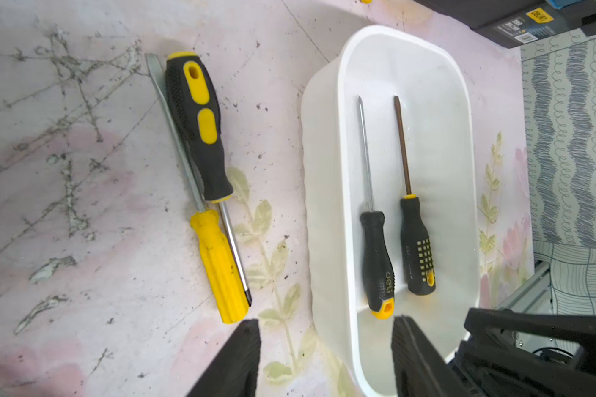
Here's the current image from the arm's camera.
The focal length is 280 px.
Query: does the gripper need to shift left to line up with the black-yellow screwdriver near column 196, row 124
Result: yes
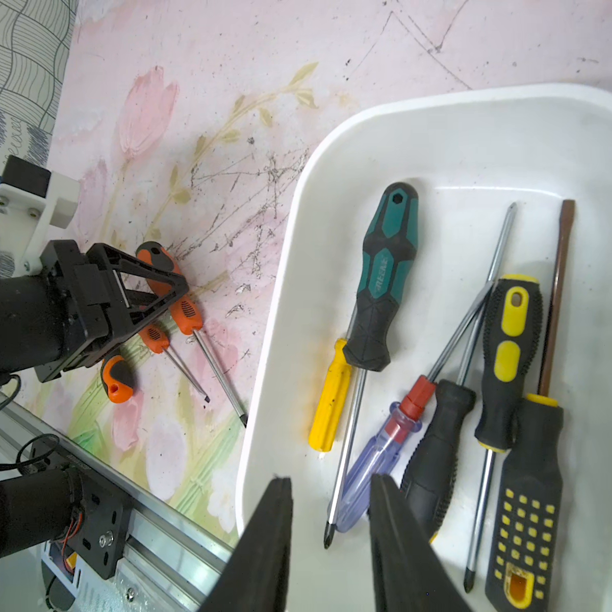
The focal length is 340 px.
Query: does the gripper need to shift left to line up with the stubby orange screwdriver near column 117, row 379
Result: yes
